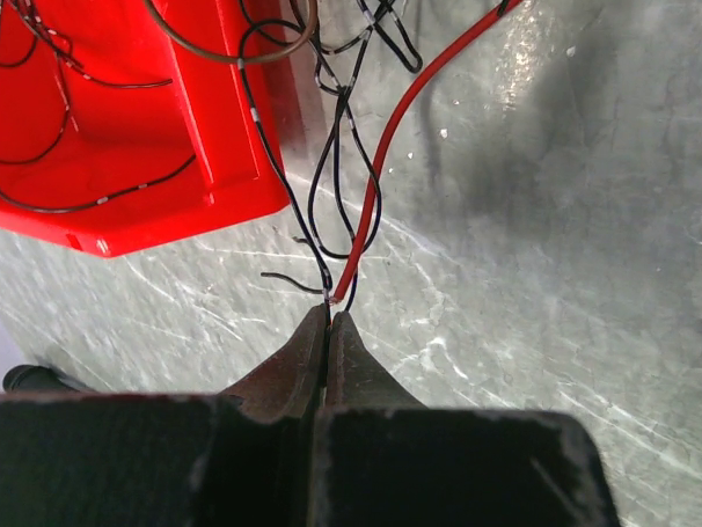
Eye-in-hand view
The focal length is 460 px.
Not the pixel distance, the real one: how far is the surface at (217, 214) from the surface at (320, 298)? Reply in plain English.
The vector from the surface at (217, 214) to the surface at (320, 298) has a length of 84 millimetres.
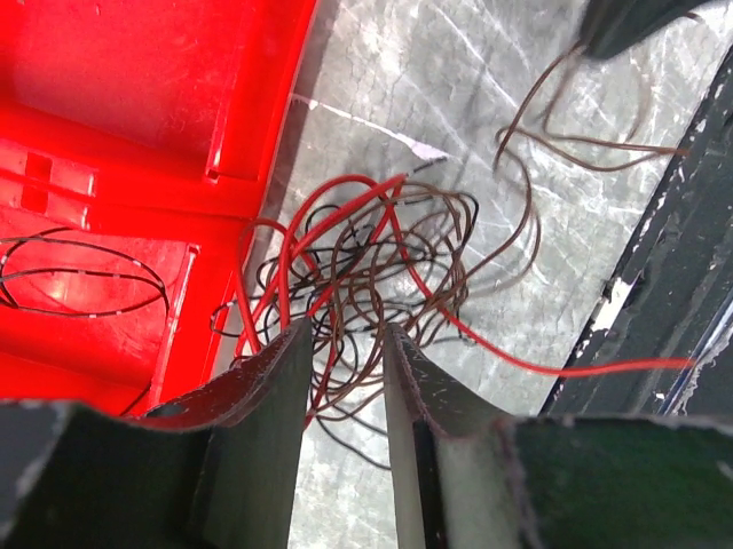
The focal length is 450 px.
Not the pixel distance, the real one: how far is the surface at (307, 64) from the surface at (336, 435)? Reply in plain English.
The vector from the surface at (307, 64) to the surface at (336, 435) has a length of 188 millimetres.
